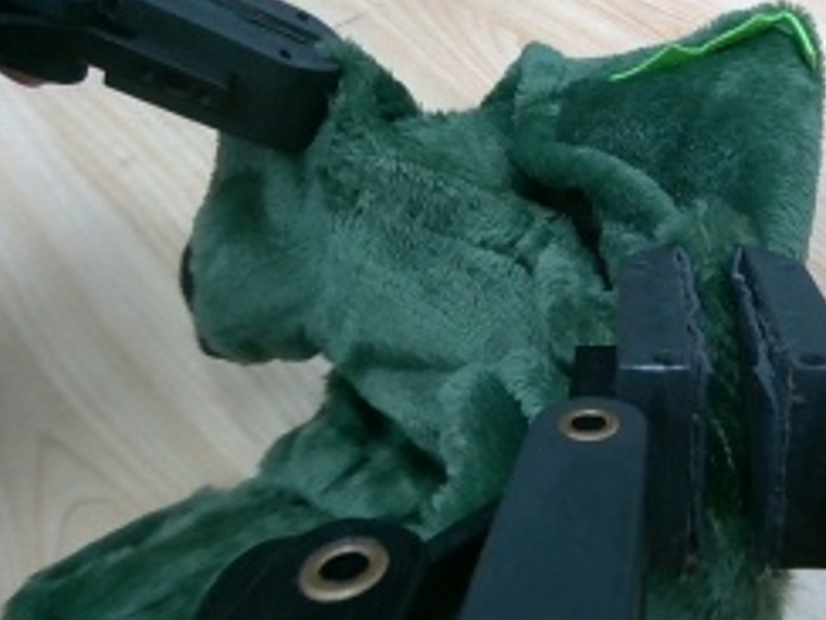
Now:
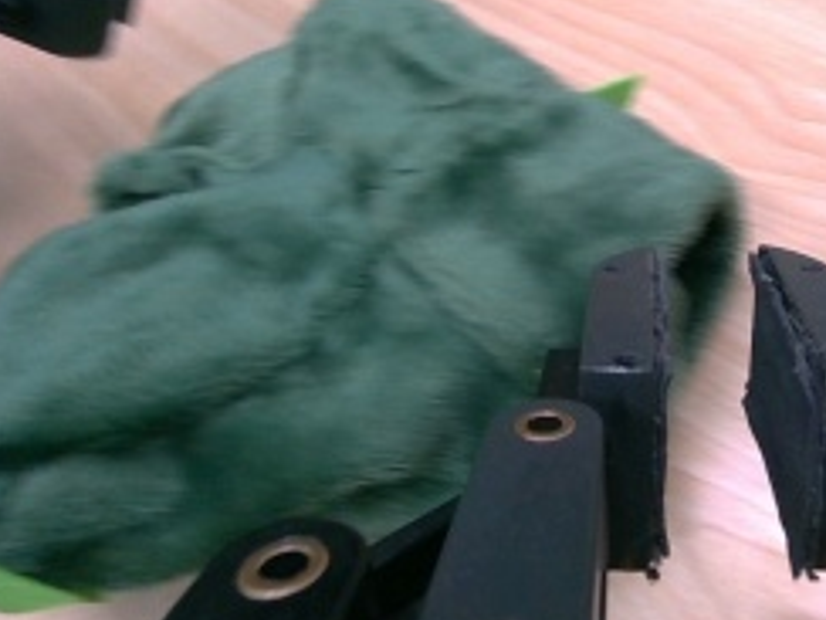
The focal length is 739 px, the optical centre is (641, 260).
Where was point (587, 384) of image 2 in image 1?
on the gripper
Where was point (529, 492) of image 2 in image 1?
on the gripper
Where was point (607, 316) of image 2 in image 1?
on the gripper
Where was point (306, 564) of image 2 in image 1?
on the gripper
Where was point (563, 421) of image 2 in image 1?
on the gripper
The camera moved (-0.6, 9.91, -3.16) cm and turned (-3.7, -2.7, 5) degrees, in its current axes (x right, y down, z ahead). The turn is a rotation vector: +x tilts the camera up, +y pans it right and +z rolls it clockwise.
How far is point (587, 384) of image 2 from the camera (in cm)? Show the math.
Same point in image 1: it moves with the camera, so can't triangulate
Depth by eye ~ 7.5 cm
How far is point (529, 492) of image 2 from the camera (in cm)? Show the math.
Same point in image 1: it moves with the camera, so can't triangulate
Depth by eye ~ 6.0 cm
